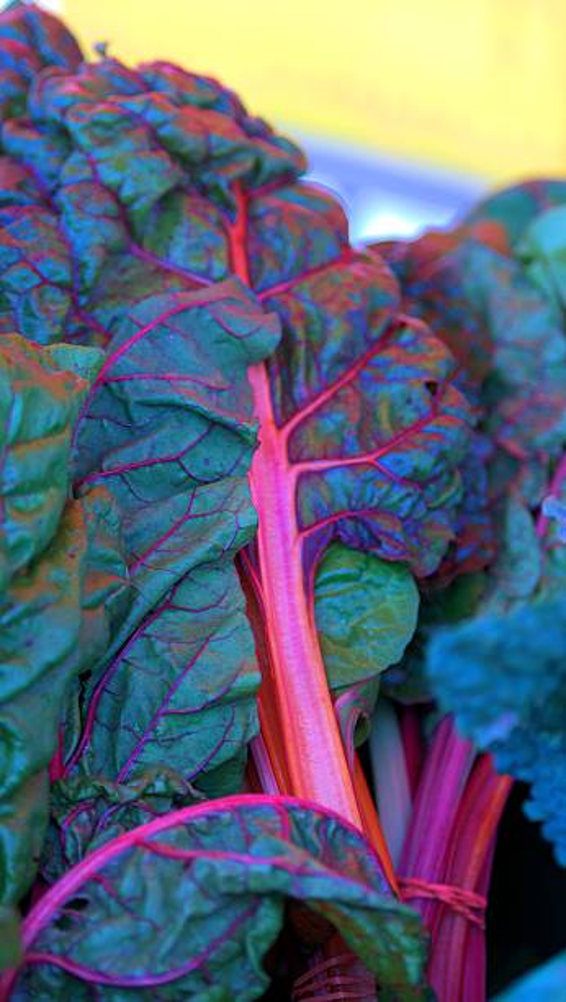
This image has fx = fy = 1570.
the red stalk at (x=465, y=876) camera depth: 649 millimetres
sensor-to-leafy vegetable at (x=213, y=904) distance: 504 millimetres
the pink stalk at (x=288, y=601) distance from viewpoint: 635 millimetres
